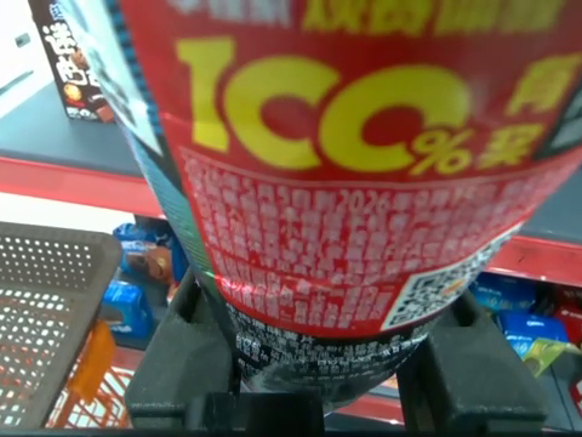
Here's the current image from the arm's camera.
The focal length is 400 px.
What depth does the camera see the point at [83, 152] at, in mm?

Roughly 429 mm

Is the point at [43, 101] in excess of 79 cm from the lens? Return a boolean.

False

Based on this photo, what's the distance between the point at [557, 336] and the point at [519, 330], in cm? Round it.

Roughly 6 cm

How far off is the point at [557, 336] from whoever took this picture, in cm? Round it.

Roughly 65 cm

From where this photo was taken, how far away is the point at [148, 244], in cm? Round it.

Roughly 73 cm

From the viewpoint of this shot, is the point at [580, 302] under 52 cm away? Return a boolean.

False

